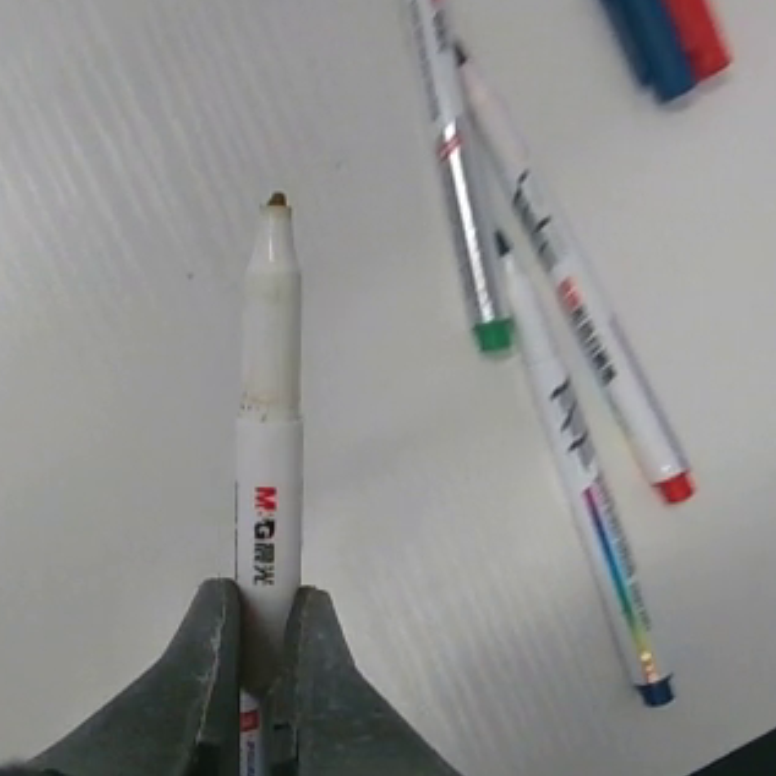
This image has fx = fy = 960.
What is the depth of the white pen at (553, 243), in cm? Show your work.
Physical size ≈ 13.2 cm
Edges: (460, 53), (681, 501)
Size in pixels = √((681 - 460)² + (501 - 53)²) = 500 px
Distance from the camera = focal length × physical size / size in pixels = 960 × 13.2 / 500 = 25.3 cm
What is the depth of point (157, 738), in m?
0.09
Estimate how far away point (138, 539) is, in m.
0.24
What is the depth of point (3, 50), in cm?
23.1
